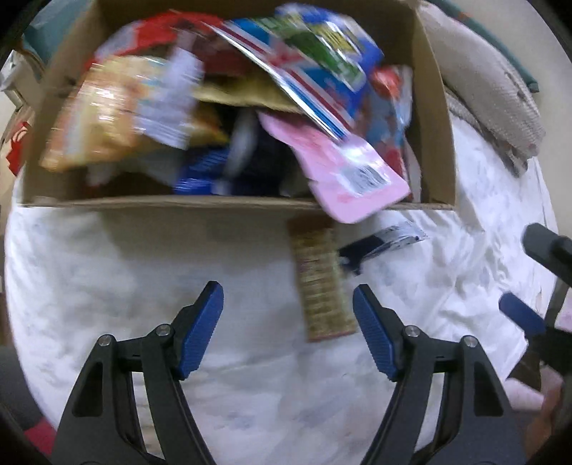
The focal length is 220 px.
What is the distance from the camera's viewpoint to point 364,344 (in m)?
0.155

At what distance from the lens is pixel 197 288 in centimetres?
14.9

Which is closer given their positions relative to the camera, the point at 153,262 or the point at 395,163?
the point at 395,163

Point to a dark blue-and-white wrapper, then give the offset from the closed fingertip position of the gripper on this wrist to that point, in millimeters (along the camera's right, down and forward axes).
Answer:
(383, 243), offset (76, -24, 33)

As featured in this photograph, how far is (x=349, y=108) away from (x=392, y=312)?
0.108m

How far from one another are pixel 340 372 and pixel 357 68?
0.213m

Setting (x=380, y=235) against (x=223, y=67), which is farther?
(x=380, y=235)

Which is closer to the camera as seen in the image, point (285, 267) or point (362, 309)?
point (362, 309)

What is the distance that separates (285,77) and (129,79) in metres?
0.088

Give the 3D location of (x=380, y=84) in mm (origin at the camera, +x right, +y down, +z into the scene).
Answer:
(64, -100, 118)

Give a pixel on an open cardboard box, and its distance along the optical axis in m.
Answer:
[433,107], 0.115 m

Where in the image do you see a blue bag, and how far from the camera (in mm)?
[322, 47], 88 mm

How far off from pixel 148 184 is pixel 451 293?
0.294 metres

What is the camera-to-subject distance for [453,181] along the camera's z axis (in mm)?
109

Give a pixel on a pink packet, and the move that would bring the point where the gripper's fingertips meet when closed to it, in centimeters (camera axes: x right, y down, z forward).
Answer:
(343, 168), offset (2.8, -6.5, -2.7)

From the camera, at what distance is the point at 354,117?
11.4cm

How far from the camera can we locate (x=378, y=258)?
17.7 cm

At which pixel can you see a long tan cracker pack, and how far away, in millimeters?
(320, 283), 154 millimeters

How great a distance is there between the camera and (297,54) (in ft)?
0.305

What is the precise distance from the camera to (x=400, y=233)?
6.73 inches

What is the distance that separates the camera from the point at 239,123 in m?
0.118

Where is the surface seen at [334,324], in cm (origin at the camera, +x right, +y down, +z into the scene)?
(3.4, 6.9, 14.7)
